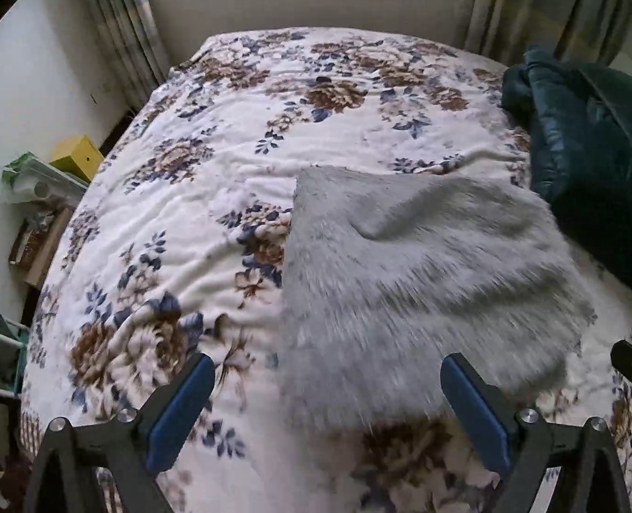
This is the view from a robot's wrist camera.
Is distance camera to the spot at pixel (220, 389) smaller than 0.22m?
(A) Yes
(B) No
(B)
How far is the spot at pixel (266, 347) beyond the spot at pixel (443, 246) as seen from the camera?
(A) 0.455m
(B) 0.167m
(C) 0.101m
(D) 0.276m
(B)
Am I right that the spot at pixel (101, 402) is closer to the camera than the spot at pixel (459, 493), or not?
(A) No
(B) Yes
(A)
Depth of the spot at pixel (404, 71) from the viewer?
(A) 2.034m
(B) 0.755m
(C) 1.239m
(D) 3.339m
(B)
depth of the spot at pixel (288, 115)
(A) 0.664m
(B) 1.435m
(A)
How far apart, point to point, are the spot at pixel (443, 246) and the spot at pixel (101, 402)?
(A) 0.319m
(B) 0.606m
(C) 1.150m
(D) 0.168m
(B)
